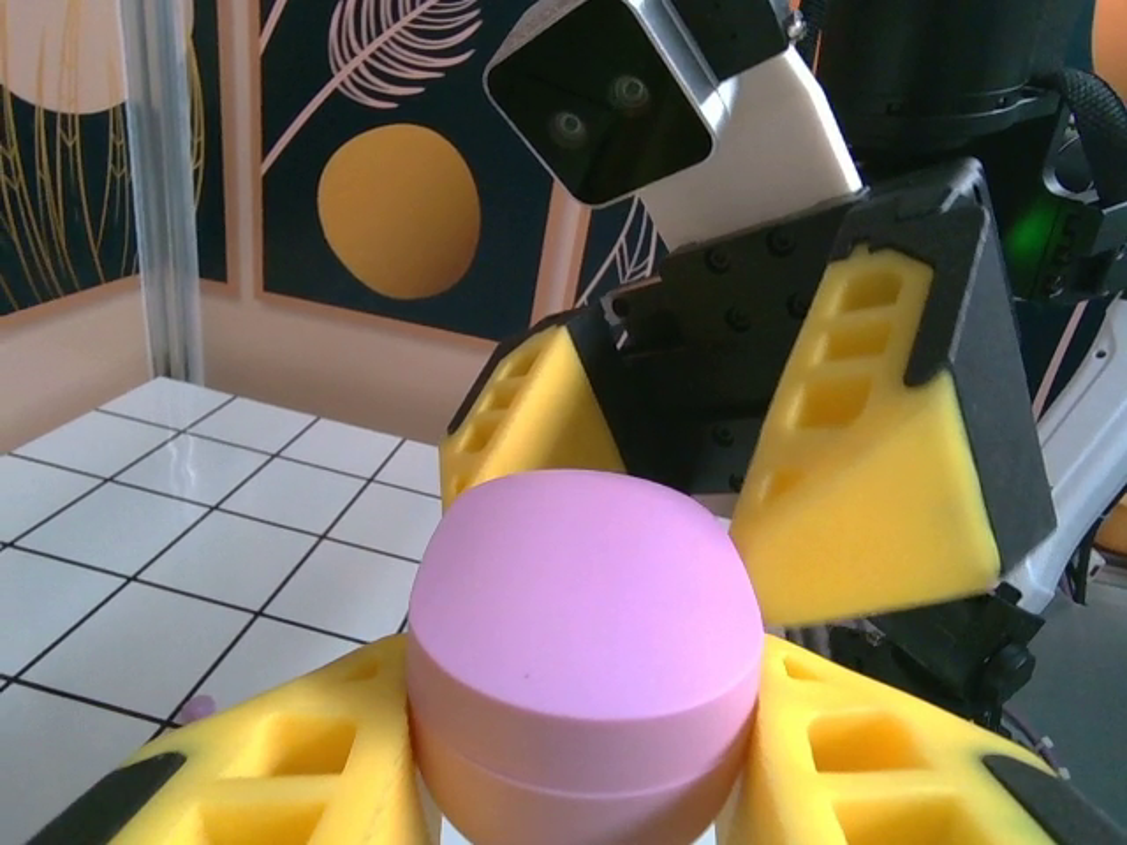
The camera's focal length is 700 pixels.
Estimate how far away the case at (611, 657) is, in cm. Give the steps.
Physical span ~ 3.7 cm
Endpoints: (407, 657), (761, 657)
Span in pixels = 761 - 407 = 354 px
Distance from the camera = focal length * physical span / span in pixels = 700 * 3.7 / 354 = 7.3 cm
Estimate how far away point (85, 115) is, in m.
0.639
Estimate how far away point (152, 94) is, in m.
0.689
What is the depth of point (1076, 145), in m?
0.224
